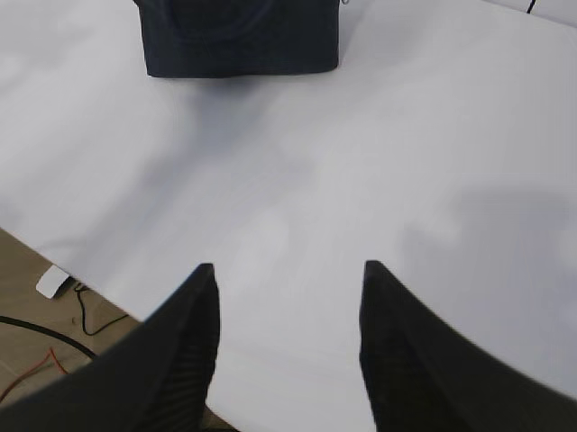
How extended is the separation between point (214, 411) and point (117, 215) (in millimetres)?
212

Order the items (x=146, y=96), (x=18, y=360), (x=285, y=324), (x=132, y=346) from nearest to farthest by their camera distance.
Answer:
(x=132, y=346) → (x=285, y=324) → (x=146, y=96) → (x=18, y=360)

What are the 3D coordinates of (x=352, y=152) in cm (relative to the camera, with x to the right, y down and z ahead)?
(6.6, -5.0, 47.1)

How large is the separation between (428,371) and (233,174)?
40.6cm

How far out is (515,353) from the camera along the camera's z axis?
354mm

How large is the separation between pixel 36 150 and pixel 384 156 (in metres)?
0.38

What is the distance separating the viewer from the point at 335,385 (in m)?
0.35

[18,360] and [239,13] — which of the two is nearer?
[239,13]

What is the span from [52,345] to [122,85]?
2.969 feet

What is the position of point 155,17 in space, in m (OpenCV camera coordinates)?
(-0.142, -0.191, 0.468)

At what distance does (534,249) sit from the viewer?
40.0cm

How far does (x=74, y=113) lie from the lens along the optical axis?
0.52m

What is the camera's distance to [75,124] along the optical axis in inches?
20.19

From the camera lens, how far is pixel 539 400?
0.204ft

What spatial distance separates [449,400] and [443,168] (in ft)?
1.37

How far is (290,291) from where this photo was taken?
392 millimetres

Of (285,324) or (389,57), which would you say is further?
(389,57)

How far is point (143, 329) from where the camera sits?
0.09 metres

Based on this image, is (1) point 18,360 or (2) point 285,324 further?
(1) point 18,360

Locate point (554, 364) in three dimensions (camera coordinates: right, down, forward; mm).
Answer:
(205, 128, 347)

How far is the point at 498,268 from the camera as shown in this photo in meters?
0.39

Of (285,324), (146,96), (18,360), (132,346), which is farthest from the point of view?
(18,360)

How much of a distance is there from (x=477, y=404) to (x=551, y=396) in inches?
0.49
